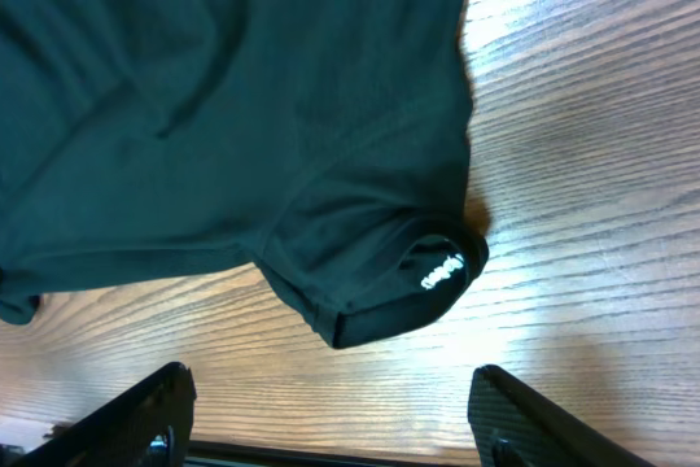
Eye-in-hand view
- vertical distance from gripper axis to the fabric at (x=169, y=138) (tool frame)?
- Up 1.2cm
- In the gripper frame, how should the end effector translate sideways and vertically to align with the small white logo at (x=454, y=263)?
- Right 6.7cm, down 4.1cm
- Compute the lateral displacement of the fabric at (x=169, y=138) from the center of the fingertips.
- Left 10.9cm
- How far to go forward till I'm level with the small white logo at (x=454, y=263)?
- 13.2cm
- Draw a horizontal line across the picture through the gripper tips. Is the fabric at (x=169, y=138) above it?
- Yes
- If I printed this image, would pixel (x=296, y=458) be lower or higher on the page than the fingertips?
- Lower
